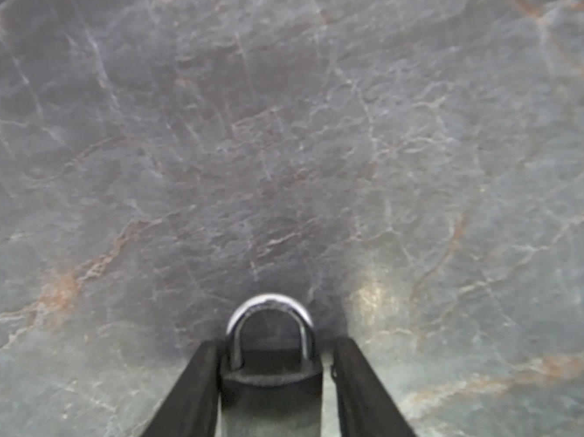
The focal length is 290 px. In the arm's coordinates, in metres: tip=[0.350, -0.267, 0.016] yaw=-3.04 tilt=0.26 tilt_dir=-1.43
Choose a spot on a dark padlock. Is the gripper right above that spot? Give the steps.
Dark padlock: at (271, 391)
Going straight down, the gripper lands at: (269, 362)
Gap right in the image ≈ 0.000 m
Gap up in the image ≈ 0.002 m
Image right, in the arm's axes = (cos(yaw), sin(yaw)) = (cos(-3.04), sin(-3.04)) = (-0.995, -0.101)
Image up, in the arm's axes = (-sin(yaw), cos(yaw)) = (0.101, -0.995)
Move = gap right * image right + gap up * image up = 0.000 * (-0.995, -0.101) + 0.002 * (0.101, -0.995) = (0.000, -0.002) m
New position = tip + move = (0.350, -0.267) + (0.000, -0.002) = (0.350, -0.269) m
Distance to move = sqrt(0.000^2 + (-0.002)^2) = 0.002 m
Lined up (within 0.02 m)? 0.002 < 0.02, so yes
